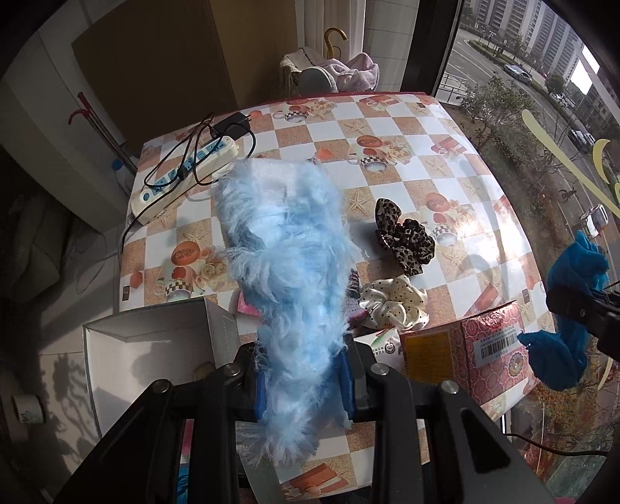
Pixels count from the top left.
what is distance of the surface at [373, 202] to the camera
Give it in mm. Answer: 361 millimetres.
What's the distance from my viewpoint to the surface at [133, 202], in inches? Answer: 13.5 inches.
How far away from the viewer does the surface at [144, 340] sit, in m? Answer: 0.289 metres.
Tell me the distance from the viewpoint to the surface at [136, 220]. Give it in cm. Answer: 33.3 centimetres.
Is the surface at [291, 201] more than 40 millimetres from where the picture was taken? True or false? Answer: True.
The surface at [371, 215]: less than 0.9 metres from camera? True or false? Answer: True.
